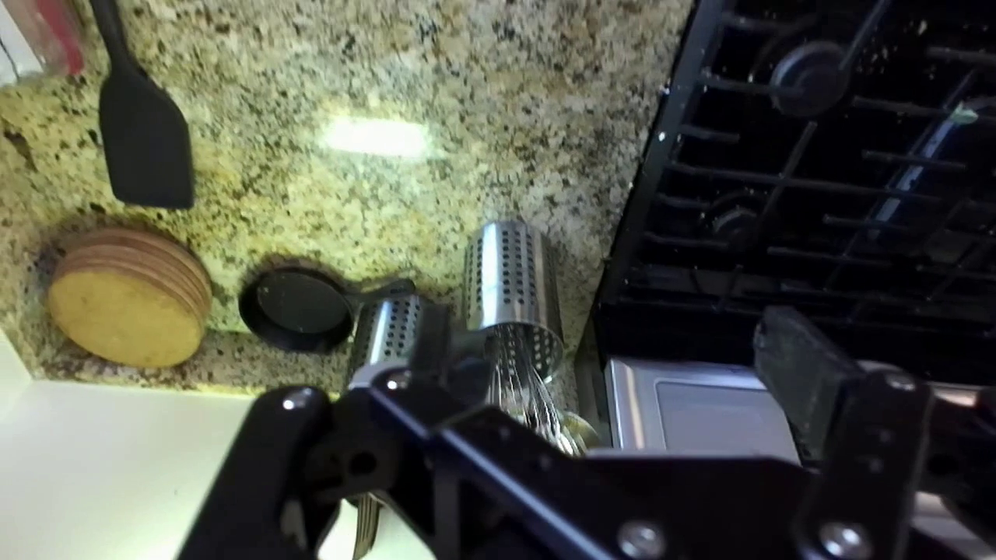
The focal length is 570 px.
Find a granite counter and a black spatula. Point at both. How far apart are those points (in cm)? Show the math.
Granite counter: pixel (310, 71), depth ~ 60.9 cm
Black spatula: pixel (145, 131), depth ~ 64.2 cm
Offset in the image plane ~ 20.4 cm
Depth offset = 64.2 - 60.9 = 3.3 cm
Distance = sqrt(offset in the image plane**2 + depth offset**2) = sqrt(20.4**2 + 3.3**2) = 20.7 cm
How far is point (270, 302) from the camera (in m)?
0.808
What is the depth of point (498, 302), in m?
0.633
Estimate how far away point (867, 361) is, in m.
0.839
